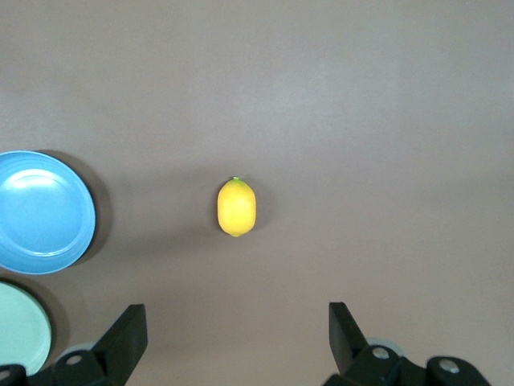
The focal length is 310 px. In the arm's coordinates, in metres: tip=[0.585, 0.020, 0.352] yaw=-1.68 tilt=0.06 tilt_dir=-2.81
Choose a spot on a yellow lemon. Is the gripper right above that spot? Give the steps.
Yellow lemon: at (236, 197)
Going straight down, the gripper lands at: (244, 200)
Error right in the image ≈ -0.012 m
Error up in the image ≈ 0.006 m
Image right, in the arm's axes = (cos(yaw), sin(yaw)) = (cos(-1.68), sin(-1.68)) = (-0.109, -0.994)
Image up, in the arm's axes = (-sin(yaw), cos(yaw)) = (0.994, -0.109)
Move = error right · image right + error up · image up = -0.012 · (-0.109, -0.994) + 0.006 · (0.994, -0.109) = (0.007, 0.011) m
New position = tip + move = (0.585, 0.020) + (0.007, 0.011) = (0.592, 0.031) m
Distance to move = √(0.007² + 0.011²) = 0.013 m
Lined up (within 0.02 m)? 0.013 < 0.02, so yes
